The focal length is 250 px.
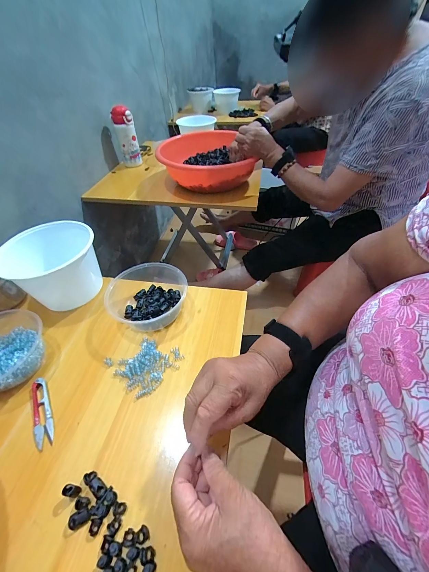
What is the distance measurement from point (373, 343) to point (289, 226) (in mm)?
1290

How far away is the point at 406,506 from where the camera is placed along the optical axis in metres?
0.169

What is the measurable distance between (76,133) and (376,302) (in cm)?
94.8

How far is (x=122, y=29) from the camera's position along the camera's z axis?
0.861 metres

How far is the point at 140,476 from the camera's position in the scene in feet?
0.989

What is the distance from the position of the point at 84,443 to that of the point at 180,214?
84.8cm

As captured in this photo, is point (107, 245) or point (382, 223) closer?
point (382, 223)

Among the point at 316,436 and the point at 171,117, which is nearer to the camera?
the point at 316,436

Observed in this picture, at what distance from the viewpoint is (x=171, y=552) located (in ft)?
0.834

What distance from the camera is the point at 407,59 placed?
51.9 centimetres

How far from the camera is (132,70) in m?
0.944

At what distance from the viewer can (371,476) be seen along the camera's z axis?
8.23 inches

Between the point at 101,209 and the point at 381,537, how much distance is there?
1024mm

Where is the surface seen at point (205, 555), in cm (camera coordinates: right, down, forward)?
(-0.8, 22.8, 20.7)

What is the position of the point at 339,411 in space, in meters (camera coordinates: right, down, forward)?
(0.131, 0.132, 0.256)

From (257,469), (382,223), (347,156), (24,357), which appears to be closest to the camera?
(24,357)

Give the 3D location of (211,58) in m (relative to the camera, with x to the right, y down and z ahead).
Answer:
(-0.019, -1.707, 1.837)

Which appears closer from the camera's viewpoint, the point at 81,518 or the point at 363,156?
the point at 81,518

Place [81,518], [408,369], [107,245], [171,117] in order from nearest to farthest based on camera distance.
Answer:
1. [408,369]
2. [81,518]
3. [107,245]
4. [171,117]

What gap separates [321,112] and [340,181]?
455 mm

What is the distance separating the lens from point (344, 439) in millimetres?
238

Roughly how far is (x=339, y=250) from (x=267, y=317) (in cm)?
37.5

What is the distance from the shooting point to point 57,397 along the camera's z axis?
1.202 ft
